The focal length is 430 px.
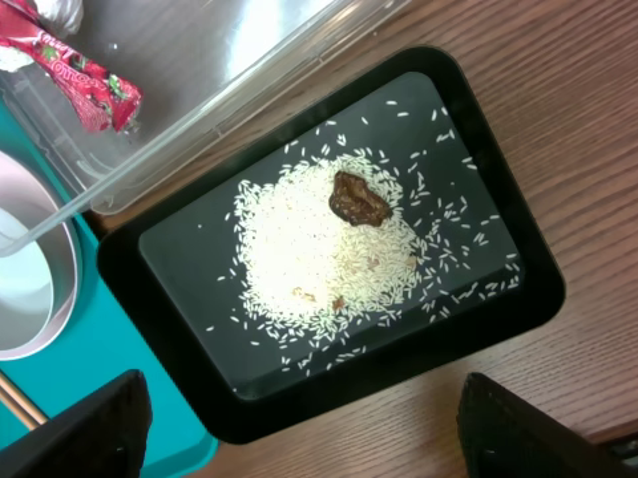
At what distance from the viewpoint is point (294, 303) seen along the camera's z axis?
0.329 meters

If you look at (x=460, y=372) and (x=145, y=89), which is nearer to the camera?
(x=145, y=89)

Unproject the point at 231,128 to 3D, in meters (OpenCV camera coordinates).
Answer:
(-0.060, -0.076, 0.295)

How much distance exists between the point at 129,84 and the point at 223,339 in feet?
0.663

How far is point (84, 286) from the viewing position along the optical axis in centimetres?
35.0

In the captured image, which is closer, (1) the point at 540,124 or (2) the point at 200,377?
(1) the point at 540,124

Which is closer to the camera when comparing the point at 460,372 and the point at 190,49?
the point at 190,49

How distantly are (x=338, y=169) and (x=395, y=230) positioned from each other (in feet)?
0.191

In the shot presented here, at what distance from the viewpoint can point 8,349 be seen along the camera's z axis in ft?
1.096

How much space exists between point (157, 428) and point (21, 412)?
13.6 cm

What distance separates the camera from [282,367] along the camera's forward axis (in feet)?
1.141

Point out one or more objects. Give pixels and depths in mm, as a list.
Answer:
- black tray (505, 287): 307 mm
- brown scrap (360, 197): 284 mm

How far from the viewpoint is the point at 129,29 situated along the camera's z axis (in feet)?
0.951

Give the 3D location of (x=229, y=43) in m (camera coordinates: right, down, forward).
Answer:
(-0.060, -0.131, 0.285)

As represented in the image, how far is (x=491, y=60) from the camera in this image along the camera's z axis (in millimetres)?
271

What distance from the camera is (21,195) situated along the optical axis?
1.069 ft

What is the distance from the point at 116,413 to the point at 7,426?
44.9 centimetres

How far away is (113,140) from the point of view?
0.311 metres
